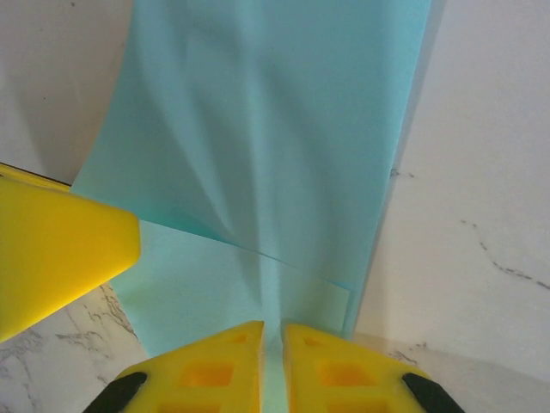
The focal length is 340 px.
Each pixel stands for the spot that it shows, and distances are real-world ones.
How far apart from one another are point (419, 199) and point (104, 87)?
4.57 inches

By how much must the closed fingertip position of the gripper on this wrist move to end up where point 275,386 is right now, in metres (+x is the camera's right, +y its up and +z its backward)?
(0.000, -0.014, -0.003)

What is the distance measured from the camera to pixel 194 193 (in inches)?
4.18

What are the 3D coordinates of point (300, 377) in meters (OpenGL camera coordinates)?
(0.005, -0.031, -0.063)

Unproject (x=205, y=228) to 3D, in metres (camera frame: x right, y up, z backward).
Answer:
(-0.021, -0.006, -0.105)

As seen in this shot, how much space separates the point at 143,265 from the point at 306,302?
59 mm

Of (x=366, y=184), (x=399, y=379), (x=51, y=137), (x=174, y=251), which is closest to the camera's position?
(x=399, y=379)

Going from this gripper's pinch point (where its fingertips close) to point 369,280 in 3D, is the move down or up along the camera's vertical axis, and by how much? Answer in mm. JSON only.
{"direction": "up", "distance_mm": 18}

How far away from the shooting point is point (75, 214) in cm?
8.0

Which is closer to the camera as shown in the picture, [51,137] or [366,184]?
[366,184]

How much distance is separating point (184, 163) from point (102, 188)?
39 mm

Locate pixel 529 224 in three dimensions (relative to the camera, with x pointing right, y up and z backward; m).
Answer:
(0.053, -0.003, -0.070)

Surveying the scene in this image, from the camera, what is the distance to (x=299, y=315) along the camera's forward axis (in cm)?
9.2

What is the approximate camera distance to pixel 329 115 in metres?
0.087

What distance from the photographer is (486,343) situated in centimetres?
7.4

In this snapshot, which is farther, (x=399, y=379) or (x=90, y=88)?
(x=90, y=88)

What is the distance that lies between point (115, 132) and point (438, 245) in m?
0.112

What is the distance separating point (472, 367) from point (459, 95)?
61 mm

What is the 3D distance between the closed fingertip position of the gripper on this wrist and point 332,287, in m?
0.022

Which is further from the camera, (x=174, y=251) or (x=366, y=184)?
(x=174, y=251)

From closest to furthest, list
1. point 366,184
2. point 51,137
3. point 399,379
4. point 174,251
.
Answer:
point 399,379, point 366,184, point 174,251, point 51,137

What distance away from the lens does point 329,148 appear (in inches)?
3.44

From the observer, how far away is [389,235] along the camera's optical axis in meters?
0.082

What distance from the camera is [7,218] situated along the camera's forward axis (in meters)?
0.067

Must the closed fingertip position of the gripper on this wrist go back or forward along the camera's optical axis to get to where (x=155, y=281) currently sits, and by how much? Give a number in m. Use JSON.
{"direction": "forward", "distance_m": 0.019}

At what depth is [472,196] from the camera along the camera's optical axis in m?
0.075

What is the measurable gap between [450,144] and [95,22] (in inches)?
5.15
